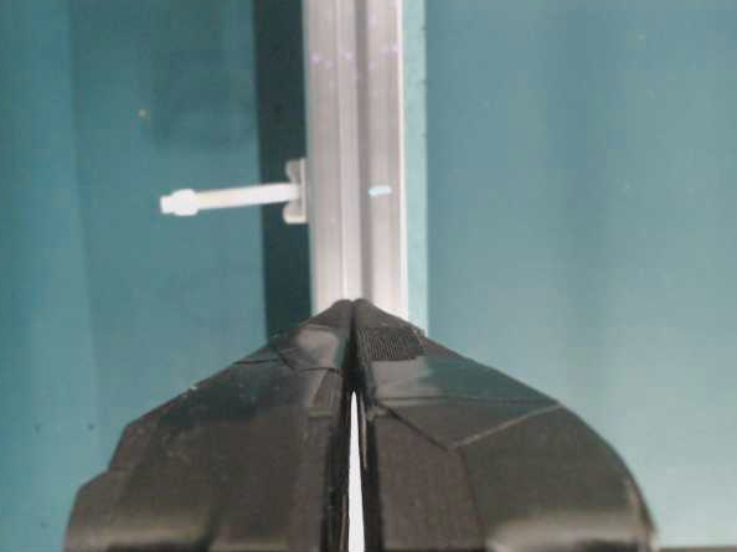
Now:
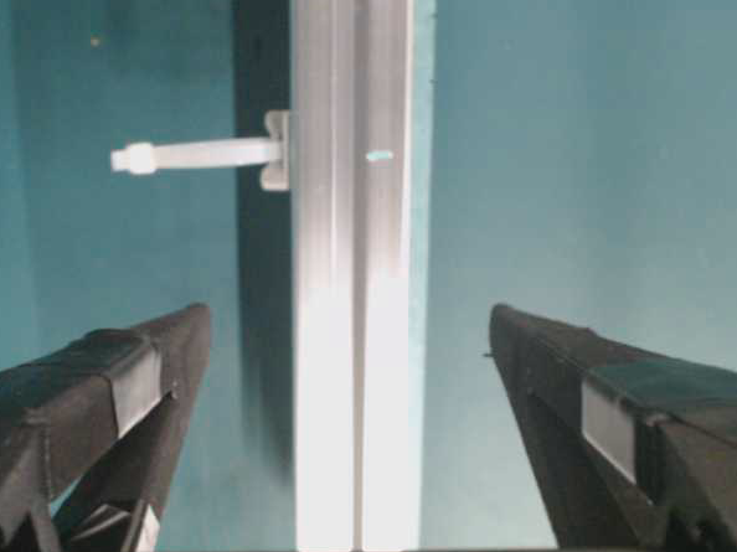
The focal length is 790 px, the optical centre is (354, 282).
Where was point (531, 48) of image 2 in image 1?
[505, 105]
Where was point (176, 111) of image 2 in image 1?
[211, 166]
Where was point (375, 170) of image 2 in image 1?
[377, 202]
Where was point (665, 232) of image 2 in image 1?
[629, 255]
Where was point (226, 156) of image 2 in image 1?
[254, 197]
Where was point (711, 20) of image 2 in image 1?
[654, 76]
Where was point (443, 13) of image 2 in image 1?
[430, 79]
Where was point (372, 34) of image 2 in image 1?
[371, 94]
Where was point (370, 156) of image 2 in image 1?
[372, 192]
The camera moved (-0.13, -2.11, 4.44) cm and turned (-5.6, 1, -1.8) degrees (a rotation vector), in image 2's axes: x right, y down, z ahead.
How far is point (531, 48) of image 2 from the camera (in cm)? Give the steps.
Same point in image 1: (505, 105)
Lens distortion: small
Corrected for the turn = (505, 105) rotated by (5.6, -1, 1.8) degrees = (501, 27)
Parallax in x = 501 - 531 = -30 px
Pixels from centre = 501 - 354 = 147 px
Depth = (focal length · move right - pixels from centre · move ahead) / parallax = (790 · (-0.13) - 147 · 4.44) / (-30) = (-102.7 - 652.68) / (-30) = -755.38 / (-30) = 25.2 cm
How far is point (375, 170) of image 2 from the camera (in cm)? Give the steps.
Same point in image 1: (377, 202)
Lens distortion: small
Corrected for the turn = (377, 202) rotated by (5.6, -1, 1.8) degrees = (367, 124)
Parallax in y = 124 - 170 = -46 px
Pixels from centre = 124 - 282 = -158 px
Depth = (focal length · move down - pixels from centre · move ahead) / parallax = (790 · (-2.11) - (-158) · 4.44) / (-46) = (-1666.9 - (-701.52)) / (-46) = -965.38 / (-46) = 21.0 cm
